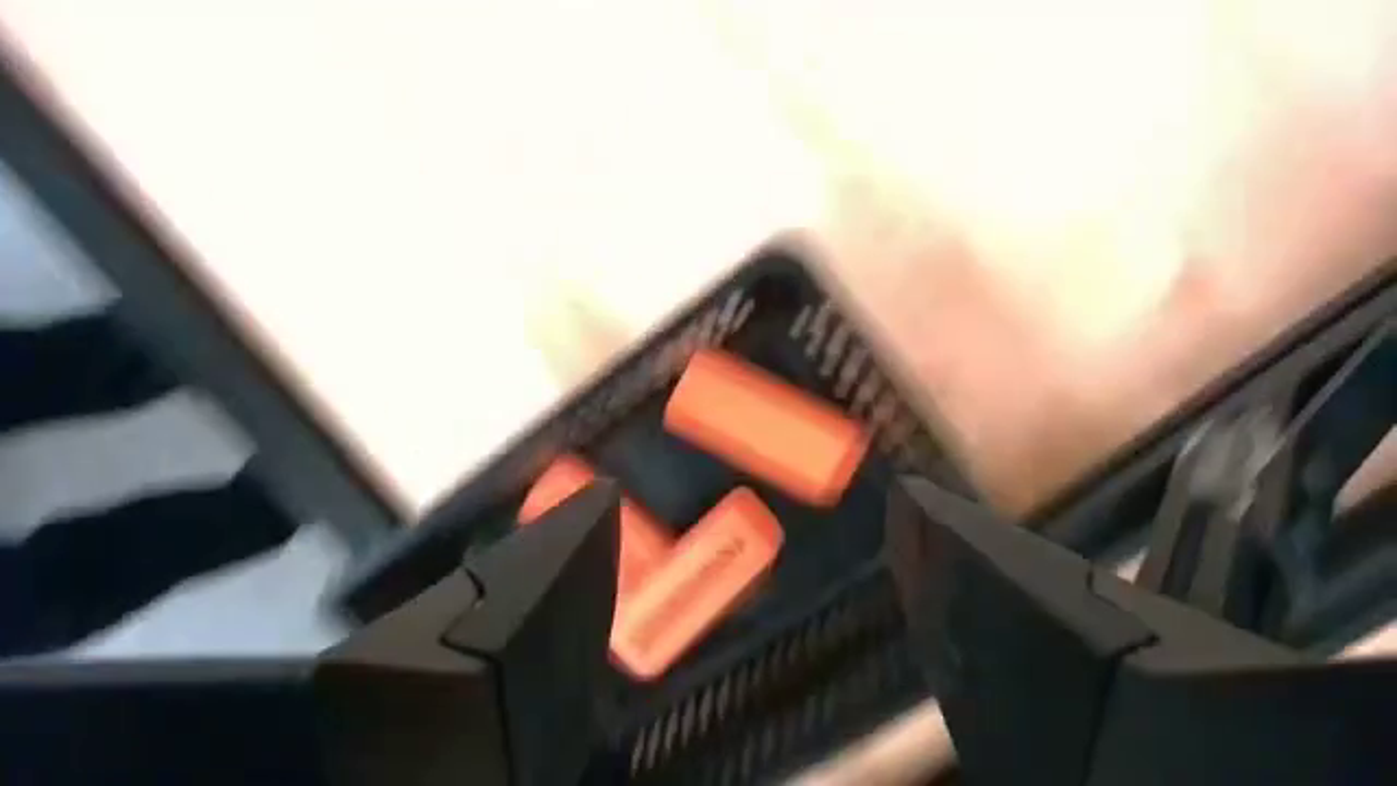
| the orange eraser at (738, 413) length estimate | 52 millimetres. |
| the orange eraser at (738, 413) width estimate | 25 millimetres. |
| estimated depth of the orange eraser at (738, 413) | 184 millimetres. |
